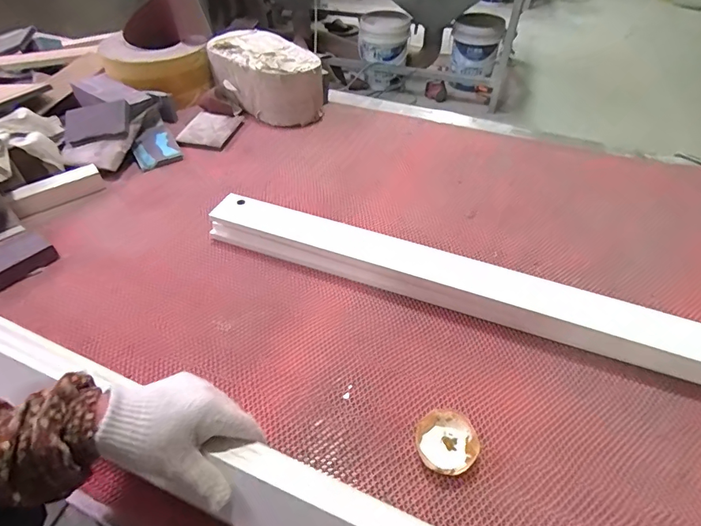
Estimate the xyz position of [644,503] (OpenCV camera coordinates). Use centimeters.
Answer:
(29.1, 23.9, 42.7)

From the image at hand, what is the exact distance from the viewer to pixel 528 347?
1.789 feet

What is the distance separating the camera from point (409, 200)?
2.426 ft

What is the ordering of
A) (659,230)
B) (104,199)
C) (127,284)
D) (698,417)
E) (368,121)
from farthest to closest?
(368,121)
(104,199)
(659,230)
(127,284)
(698,417)

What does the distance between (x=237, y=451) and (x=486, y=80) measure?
7.873 feet

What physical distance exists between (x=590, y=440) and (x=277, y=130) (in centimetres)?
77.3

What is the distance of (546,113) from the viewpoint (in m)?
2.314

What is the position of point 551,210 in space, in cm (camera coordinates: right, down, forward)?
(33.9, -8.9, 72.5)

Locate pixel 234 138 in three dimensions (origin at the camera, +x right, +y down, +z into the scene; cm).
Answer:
(-23.7, -25.5, 88.3)

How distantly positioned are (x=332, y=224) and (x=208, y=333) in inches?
8.76

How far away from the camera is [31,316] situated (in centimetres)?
57.1

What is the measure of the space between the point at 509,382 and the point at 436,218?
29.5 centimetres

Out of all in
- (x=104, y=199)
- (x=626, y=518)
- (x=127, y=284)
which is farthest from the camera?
(x=104, y=199)

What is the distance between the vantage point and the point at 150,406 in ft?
1.232

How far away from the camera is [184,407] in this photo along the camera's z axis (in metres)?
0.382

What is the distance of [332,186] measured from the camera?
77.1 cm

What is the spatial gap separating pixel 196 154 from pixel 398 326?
542mm

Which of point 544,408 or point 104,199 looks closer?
point 544,408

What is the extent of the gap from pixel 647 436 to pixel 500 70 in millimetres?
2284

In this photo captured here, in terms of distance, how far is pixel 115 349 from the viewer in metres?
0.541

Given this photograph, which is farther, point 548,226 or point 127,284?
point 548,226

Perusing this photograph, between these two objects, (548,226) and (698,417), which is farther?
(548,226)

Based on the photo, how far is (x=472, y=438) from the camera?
460mm
